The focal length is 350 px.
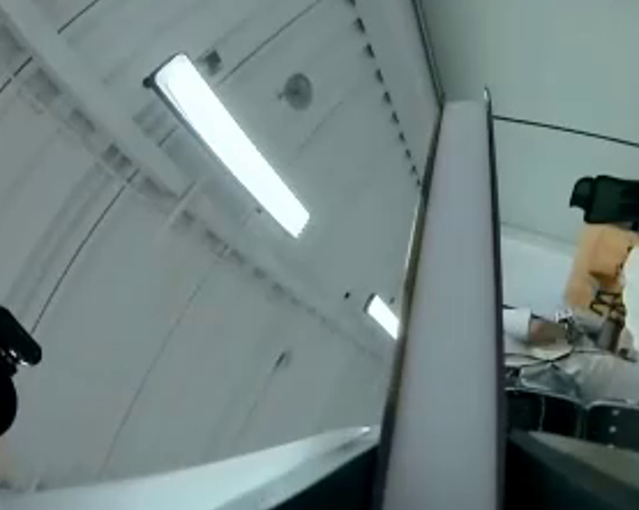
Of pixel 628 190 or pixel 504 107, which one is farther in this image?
pixel 504 107

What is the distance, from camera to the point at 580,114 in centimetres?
199.8

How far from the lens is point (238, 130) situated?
1673 mm

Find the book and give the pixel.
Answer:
(446, 252)

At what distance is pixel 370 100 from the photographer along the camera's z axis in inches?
110.44

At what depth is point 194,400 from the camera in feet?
7.635

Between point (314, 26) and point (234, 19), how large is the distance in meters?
0.618

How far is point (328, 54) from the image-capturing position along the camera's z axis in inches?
92.24

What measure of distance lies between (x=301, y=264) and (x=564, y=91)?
93.44 inches

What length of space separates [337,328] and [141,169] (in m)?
2.243

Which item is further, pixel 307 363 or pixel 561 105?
pixel 307 363

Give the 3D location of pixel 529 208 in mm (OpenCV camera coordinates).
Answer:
(2140, -509, 3157)

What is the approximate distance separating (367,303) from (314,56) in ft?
6.592

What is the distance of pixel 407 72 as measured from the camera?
264.0 centimetres

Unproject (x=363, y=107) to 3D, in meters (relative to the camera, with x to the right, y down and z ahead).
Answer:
(0.308, -1.210, 2.769)

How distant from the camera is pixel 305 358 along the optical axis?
10.235 ft

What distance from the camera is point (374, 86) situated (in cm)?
279.3
